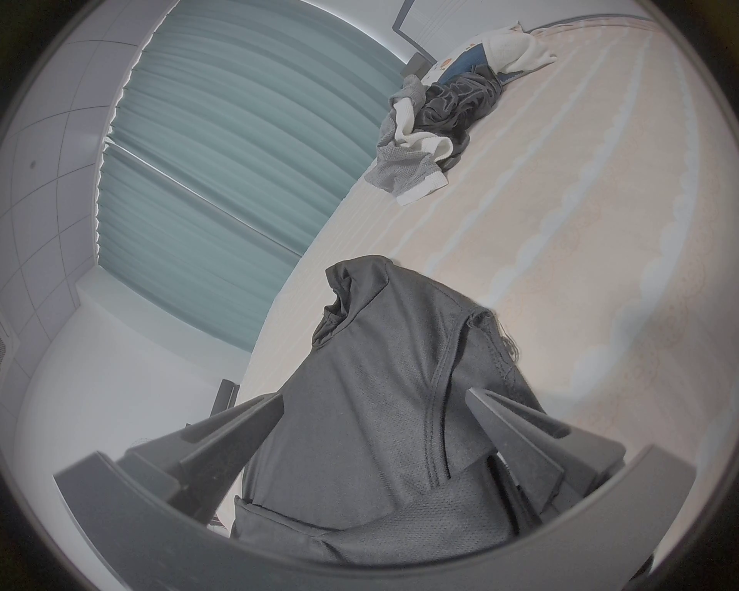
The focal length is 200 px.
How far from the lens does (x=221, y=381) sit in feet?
6.42

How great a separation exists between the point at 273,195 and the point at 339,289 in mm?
1510

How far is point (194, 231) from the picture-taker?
1414mm

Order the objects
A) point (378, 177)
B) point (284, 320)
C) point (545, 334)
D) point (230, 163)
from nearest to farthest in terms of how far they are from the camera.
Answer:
point (545, 334) < point (378, 177) < point (284, 320) < point (230, 163)

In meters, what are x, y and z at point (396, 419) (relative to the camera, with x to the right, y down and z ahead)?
(0.020, 0.091, 0.133)

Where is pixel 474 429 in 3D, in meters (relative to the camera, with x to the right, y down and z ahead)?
(0.058, 0.074, 0.091)

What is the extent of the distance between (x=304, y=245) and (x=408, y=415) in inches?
68.73

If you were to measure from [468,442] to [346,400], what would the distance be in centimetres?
12.9

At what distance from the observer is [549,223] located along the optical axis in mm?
107

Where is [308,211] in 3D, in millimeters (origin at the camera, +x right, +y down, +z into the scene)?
(-494, -691, 1513)

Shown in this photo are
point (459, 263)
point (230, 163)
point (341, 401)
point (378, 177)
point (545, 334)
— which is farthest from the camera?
point (230, 163)

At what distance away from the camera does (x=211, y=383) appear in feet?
6.21

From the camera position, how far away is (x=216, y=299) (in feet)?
6.15

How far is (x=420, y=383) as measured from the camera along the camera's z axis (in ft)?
0.43

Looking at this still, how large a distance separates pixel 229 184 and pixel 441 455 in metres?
1.92

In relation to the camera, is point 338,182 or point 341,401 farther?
point 338,182

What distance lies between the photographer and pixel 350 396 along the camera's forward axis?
18.8 centimetres

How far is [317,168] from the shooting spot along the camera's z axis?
1323 mm

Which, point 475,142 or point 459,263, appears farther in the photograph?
point 475,142

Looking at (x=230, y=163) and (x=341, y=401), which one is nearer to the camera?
(x=341, y=401)

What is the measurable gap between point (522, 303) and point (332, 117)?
1.65 m

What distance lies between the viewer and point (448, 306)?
0.15 m

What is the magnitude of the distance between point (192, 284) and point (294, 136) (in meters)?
1.78
